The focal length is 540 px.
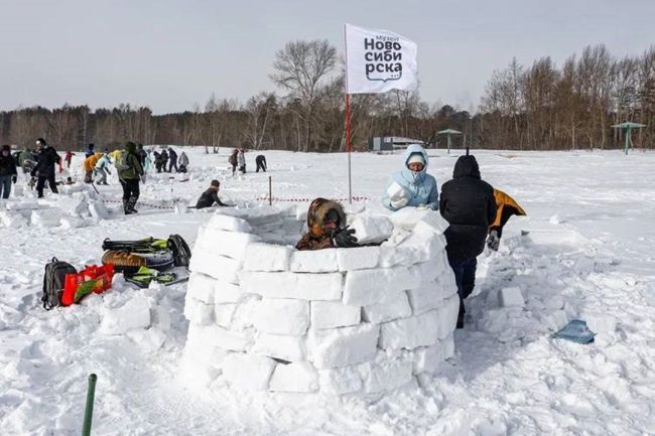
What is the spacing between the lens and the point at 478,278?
5.91 m

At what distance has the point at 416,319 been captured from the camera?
12.2 ft

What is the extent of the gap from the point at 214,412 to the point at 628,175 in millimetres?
21599

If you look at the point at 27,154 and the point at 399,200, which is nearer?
the point at 399,200

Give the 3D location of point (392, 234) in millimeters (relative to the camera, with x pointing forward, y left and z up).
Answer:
(4328, -518, -129)

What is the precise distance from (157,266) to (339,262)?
12.5ft

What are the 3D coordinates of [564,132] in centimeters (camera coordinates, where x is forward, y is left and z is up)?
(4488, -1961, 708)

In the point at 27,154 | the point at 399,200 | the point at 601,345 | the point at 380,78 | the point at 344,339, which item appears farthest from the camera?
the point at 27,154

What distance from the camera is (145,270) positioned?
6.15 metres

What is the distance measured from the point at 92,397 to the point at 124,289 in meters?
3.83

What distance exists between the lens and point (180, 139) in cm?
7775

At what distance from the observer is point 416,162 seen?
5043 mm

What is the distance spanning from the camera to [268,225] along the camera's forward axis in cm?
536

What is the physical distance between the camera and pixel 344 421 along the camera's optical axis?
332 centimetres

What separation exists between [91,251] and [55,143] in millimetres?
74248

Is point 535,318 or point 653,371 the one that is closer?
point 653,371

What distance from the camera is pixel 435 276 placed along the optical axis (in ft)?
13.0

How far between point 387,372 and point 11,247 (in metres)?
6.89

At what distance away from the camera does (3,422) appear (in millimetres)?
3113

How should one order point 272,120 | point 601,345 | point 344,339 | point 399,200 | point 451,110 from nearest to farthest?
point 344,339
point 601,345
point 399,200
point 272,120
point 451,110

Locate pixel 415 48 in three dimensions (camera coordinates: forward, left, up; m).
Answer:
(9.91, -1.61, 3.09)

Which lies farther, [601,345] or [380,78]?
[380,78]

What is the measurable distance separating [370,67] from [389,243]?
6.65 metres
